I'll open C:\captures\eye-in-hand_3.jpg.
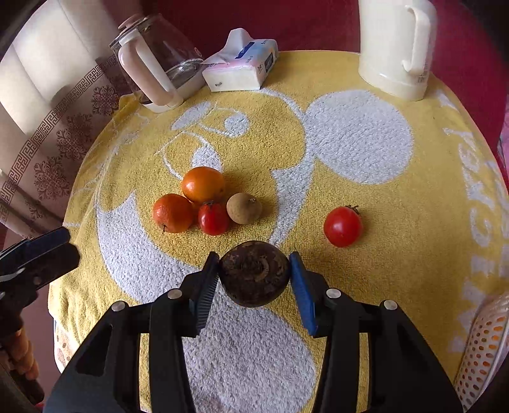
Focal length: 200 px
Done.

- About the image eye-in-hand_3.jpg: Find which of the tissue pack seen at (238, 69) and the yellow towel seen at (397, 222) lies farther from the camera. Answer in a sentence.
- The tissue pack is the farther one.
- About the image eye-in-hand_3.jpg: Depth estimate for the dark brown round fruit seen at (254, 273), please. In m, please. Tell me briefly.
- 0.106 meters, roughly.
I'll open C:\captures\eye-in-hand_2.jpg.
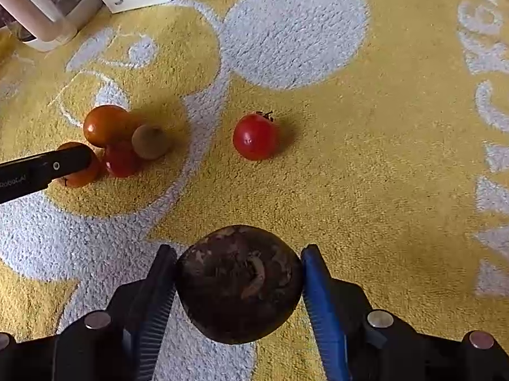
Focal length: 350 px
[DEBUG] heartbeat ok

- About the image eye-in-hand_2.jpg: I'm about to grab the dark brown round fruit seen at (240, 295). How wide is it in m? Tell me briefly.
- Approximately 0.042 meters.
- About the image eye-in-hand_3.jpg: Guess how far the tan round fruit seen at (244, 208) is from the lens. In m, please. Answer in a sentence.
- It's roughly 0.157 meters from the lens.
